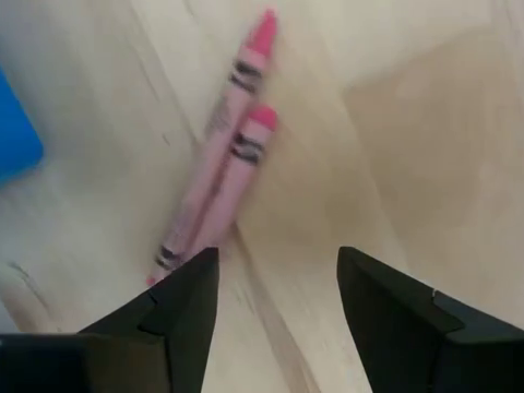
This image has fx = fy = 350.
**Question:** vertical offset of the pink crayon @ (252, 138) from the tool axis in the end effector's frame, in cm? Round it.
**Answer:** Shift 4 cm up.

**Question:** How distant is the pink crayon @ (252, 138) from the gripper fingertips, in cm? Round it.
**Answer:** About 4 cm from the pink crayon @ (252, 138).

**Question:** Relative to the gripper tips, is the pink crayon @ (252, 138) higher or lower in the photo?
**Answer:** In the photo, the pink crayon @ (252, 138) appears higher than the gripper tips.

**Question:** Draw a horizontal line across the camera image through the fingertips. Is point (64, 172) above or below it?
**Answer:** Point (64, 172) appears above the fingertips in the camera image.

